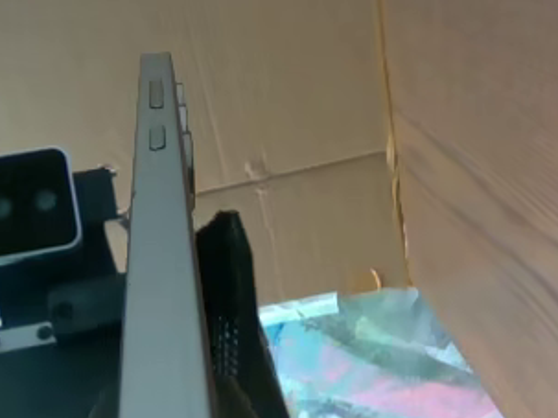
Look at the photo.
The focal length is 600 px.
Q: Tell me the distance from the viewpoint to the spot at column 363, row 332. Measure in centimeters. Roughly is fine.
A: 96 cm
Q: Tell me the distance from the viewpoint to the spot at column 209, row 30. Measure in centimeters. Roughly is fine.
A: 71 cm
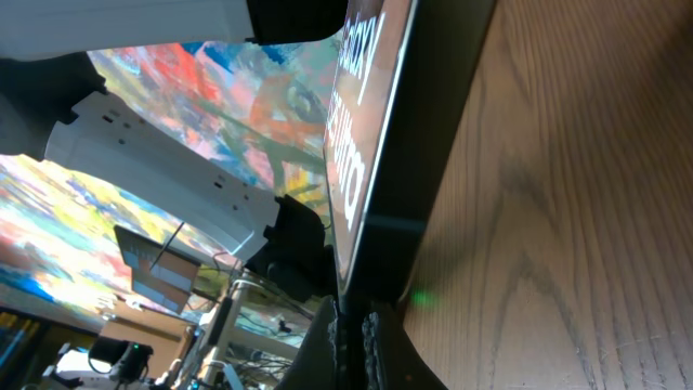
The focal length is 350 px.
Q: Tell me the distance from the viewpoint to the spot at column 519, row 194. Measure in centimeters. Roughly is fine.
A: 30 cm
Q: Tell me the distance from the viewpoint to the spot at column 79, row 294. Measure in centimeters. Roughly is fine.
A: 321 cm
